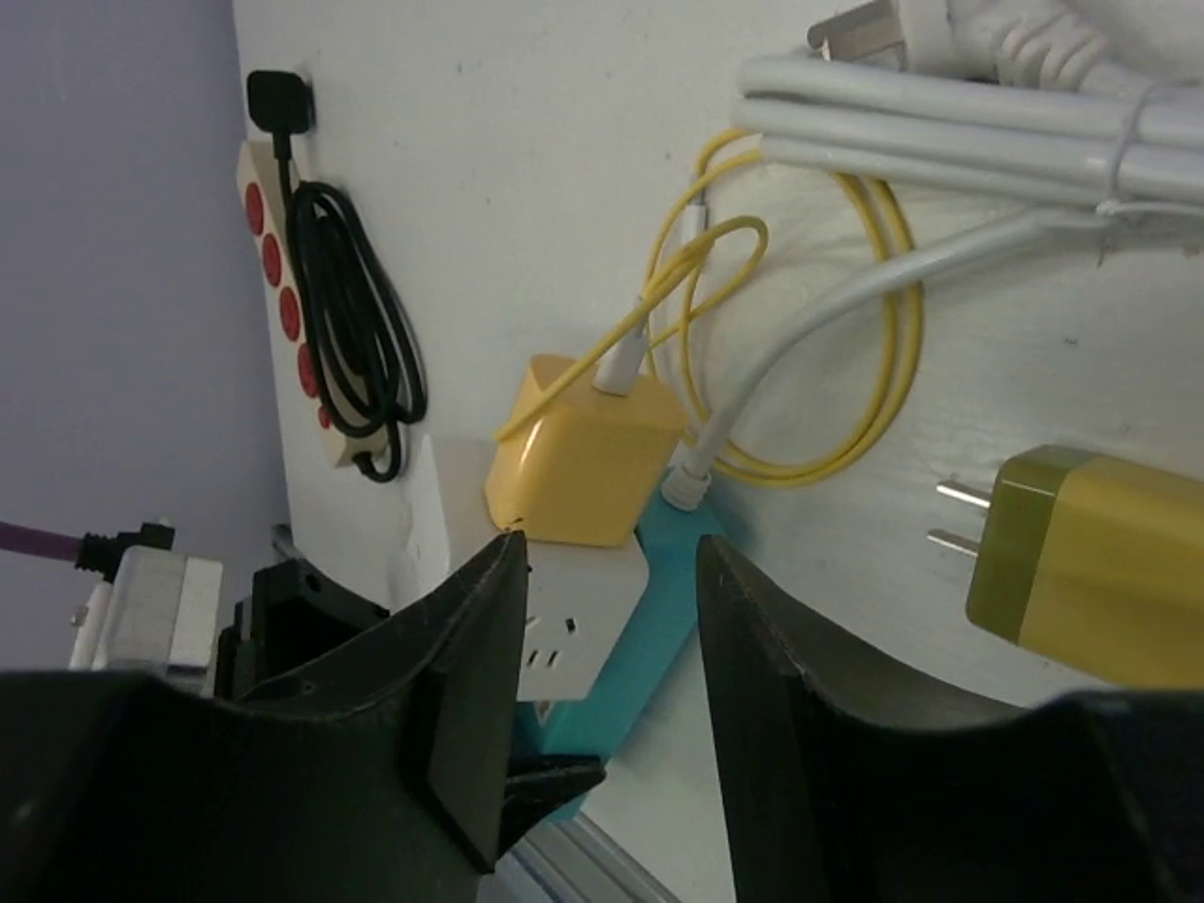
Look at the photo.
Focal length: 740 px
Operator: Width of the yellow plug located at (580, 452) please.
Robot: That'd be about 3.8 cm.
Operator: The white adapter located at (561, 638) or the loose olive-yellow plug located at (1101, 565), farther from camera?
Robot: Farther: the white adapter
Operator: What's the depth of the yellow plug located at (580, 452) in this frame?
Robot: Around 18.2 cm.
